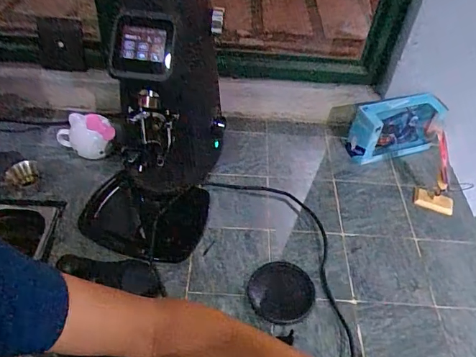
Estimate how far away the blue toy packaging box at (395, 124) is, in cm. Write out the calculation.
Edge pixels: (345, 139), (444, 119)
Actual size ≈ 24.1 cm
Size in pixels = √((444 − 345)² + (139 − 119)²) = 101 px
Focal length ≈ 430 px
Depth = focal length × actual size / size in pixels = 430 × 24.1 / 101 = 102.6 cm
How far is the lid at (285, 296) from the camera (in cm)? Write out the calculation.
Edge pixels: (245, 291), (315, 291)
Actual size ≈ 12.3 cm
Size in pixels = 315 − 245 = 70 px
Depth = focal length × actual size / size in pixels = 430 × 12.3 / 70 = 75.6 cm
